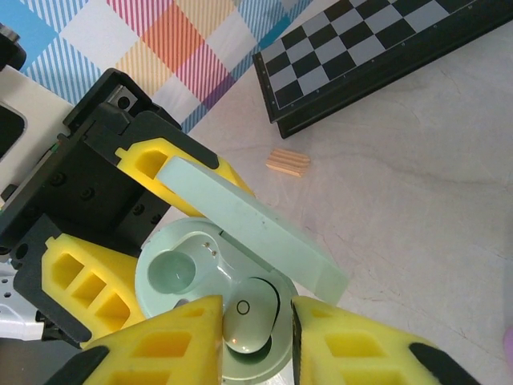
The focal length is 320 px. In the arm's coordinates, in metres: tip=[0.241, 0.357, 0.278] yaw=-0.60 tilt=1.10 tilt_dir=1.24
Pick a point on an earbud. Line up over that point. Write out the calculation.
Earbud: pixel (253, 306)
Spot straight below the gripper: (259, 313)
Error right in the picture ≈ -0.003 m
Error up in the picture ≈ 0.002 m
Picture right, in the arm's axes = (cos(yaw), sin(yaw)) = (cos(-0.60), sin(-0.60)) = (0.825, -0.565)
Picture up, in the arm's axes = (-sin(yaw), cos(yaw)) = (0.565, 0.825)
Move = error right * picture right + error up * picture up = -0.003 * (0.825, -0.565) + 0.002 * (0.565, 0.825) = (-0.001, 0.003) m
Target = tip + move = (0.241, 0.357) + (-0.001, 0.003) = (0.240, 0.360) m
Distance to move = sqrt((-0.001)^2 + 0.003^2) = 0.003 m
Lined up before the move (within 0.02 m)? 0.003 < 0.02, so yes
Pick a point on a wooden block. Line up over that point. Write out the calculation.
Wooden block: pixel (289, 162)
Spot straight below the gripper: (259, 313)
Error right in the picture ≈ -0.077 m (measured in the arm's xy plane; from this camera angle, the point appears right of the landing spot)
Error up in the picture ≈ 0.258 m
Picture right, in the arm's axes = (cos(yaw), sin(yaw)) = (cos(-0.60), sin(-0.60)) = (0.825, -0.565)
Picture up, in the arm's axes = (-sin(yaw), cos(yaw)) = (0.565, 0.825)
Move = error right * picture right + error up * picture up = -0.077 * (0.825, -0.565) + 0.258 * (0.565, 0.825) = (0.082, 0.256) m
Target = tip + move = (0.241, 0.357) + (0.082, 0.256) = (0.323, 0.613) m
Distance to move = sqrt(0.082^2 + 0.256^2) = 0.269 m
Lined up before the move (within 0.02 m)? 0.269 >= 0.02, so no
